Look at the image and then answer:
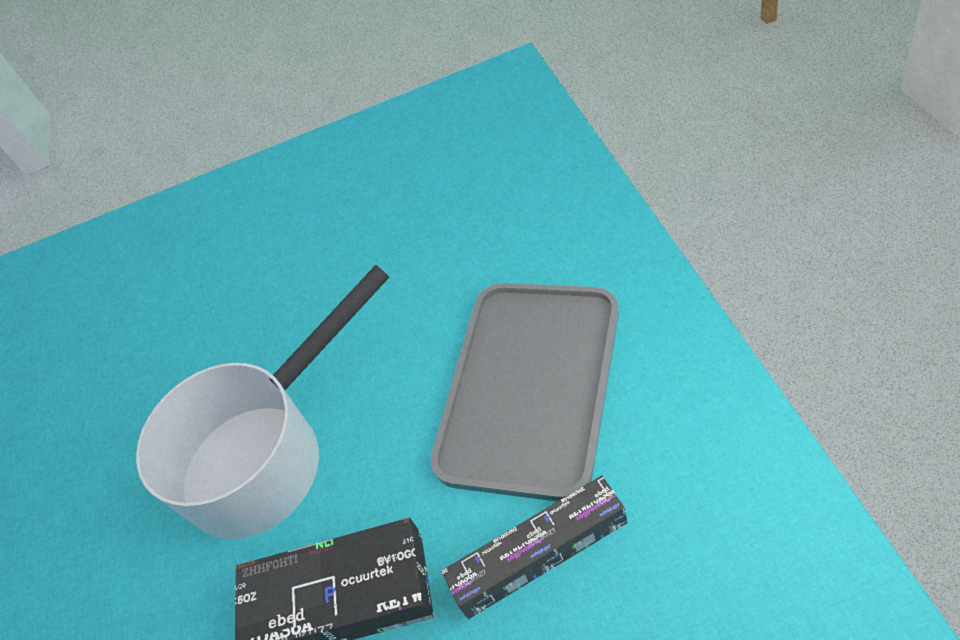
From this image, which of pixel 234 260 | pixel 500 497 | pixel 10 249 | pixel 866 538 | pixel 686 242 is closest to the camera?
pixel 866 538

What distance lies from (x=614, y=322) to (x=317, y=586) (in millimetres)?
427

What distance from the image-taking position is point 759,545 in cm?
75.9

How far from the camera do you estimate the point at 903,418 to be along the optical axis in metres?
1.514

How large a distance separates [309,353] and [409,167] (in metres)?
0.405

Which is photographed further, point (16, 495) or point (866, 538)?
point (16, 495)

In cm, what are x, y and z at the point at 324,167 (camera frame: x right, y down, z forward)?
(-23.6, -23.1, 122.9)

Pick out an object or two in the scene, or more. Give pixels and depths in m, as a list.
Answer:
- tray [528,391]: 0.911 m
- pot [239,437]: 0.959 m

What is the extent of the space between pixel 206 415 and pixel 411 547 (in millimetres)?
323

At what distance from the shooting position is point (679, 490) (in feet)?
2.649

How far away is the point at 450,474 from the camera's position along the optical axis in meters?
0.870

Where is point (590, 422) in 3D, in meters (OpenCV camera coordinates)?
(0.119, 0.110, 0.871)

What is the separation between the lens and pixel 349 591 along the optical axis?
774 millimetres

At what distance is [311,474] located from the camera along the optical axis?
90.0 centimetres

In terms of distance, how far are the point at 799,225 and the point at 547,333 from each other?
1.114 meters

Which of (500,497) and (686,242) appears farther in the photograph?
(686,242)

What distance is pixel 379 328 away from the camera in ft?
3.336

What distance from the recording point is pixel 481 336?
971 millimetres
